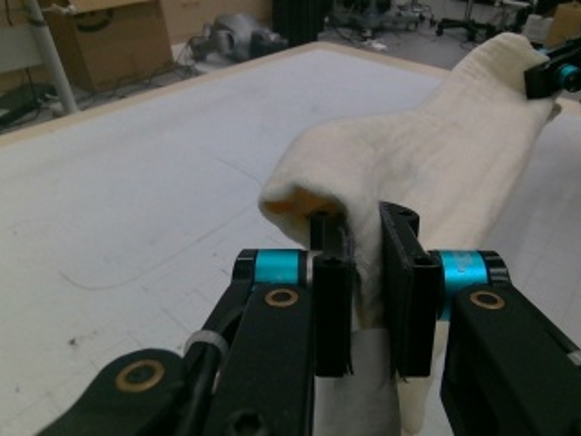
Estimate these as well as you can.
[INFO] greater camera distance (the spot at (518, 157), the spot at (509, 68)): spot at (509, 68)
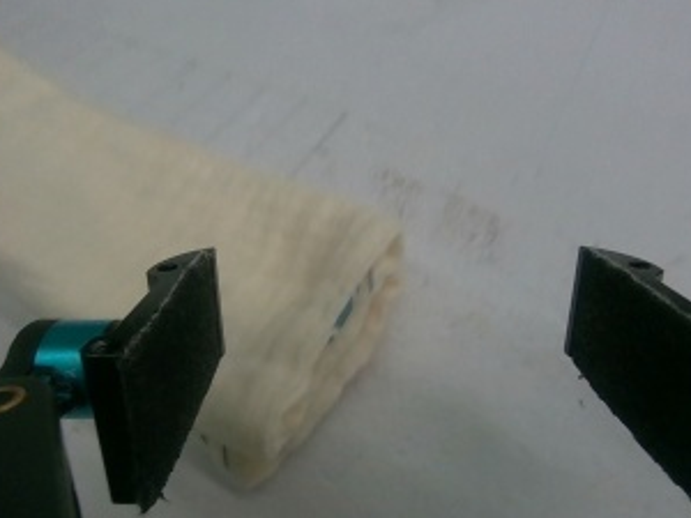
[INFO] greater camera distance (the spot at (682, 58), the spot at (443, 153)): spot at (682, 58)
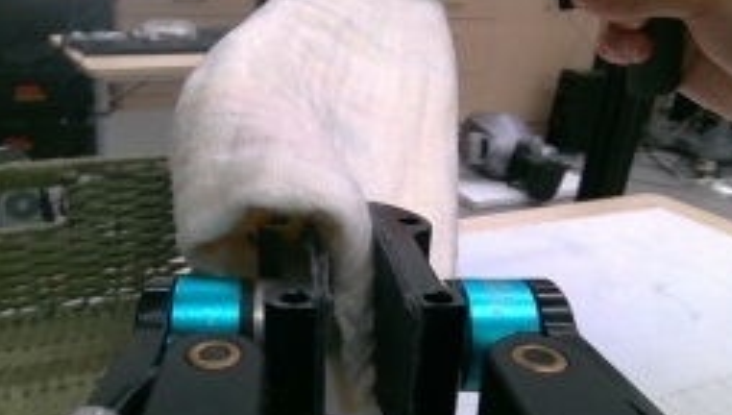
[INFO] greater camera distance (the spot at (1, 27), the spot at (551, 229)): spot at (1, 27)
